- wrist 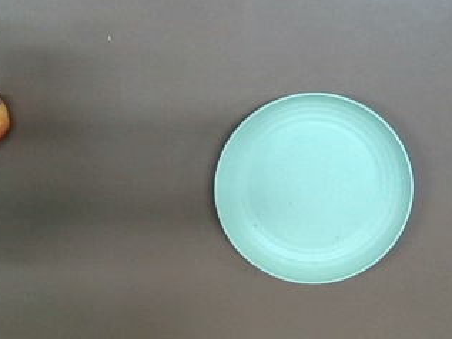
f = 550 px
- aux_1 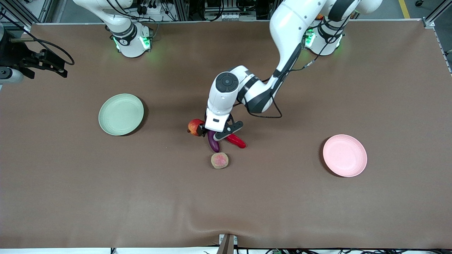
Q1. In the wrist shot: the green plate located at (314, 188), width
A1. About 22.4 cm

